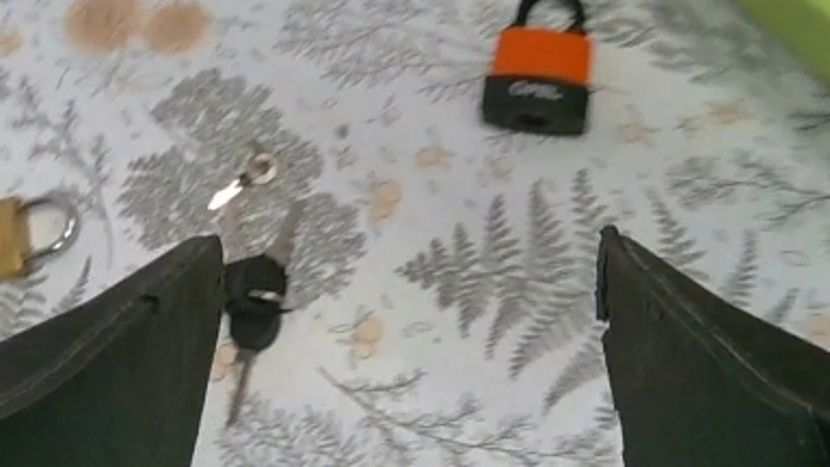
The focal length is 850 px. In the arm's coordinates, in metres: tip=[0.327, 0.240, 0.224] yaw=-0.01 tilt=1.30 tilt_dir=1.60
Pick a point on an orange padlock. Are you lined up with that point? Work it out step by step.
Orange padlock: pixel (539, 76)
Where the gripper would land if lowered straight down: (489, 405)
Offset right in the picture ≈ 0.027 m
Offset up in the picture ≈ 0.129 m
Picture right, in the arm's axes = (cos(yaw), sin(yaw)) = (cos(-0.01), sin(-0.01)) = (1.000, -0.010)
Picture up, in the arm's axes = (-sin(yaw), cos(yaw)) = (0.010, 1.000)
Move = offset right · picture right + offset up · picture up = 0.027 · (1.000, -0.010) + 0.129 · (0.010, 1.000) = (0.028, 0.129) m
Target = tip + move = (0.327, 0.240) + (0.028, 0.129) = (0.355, 0.369) m
Length of the move = √(0.028² + 0.129²) = 0.132 m
Lined up (within 0.02 m)? 0.132 ≥ 0.02, so no
